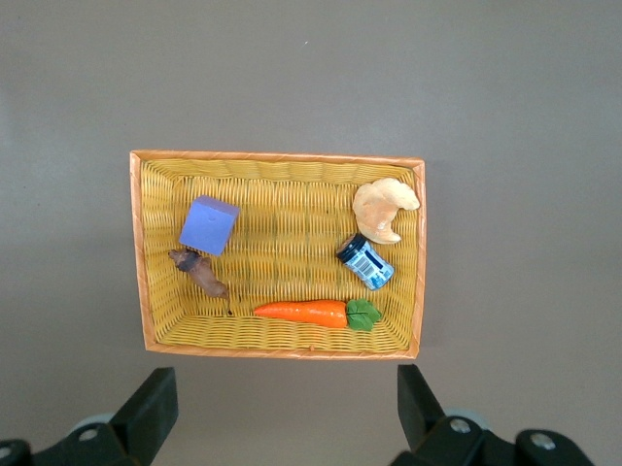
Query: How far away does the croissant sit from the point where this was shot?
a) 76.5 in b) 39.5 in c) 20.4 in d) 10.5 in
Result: c
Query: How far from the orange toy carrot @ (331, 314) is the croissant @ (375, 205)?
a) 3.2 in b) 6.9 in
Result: b
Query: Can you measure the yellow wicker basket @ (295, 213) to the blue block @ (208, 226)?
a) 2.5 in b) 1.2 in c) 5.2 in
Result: c
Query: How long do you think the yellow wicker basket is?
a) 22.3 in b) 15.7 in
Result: b
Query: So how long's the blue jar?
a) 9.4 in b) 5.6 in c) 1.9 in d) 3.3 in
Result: d
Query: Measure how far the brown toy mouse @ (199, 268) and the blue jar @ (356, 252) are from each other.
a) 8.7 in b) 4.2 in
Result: a
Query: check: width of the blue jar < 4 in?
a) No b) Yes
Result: b
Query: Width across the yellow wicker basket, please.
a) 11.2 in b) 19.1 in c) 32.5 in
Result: a
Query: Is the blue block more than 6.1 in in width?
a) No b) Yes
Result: a
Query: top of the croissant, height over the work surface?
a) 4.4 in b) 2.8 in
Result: b
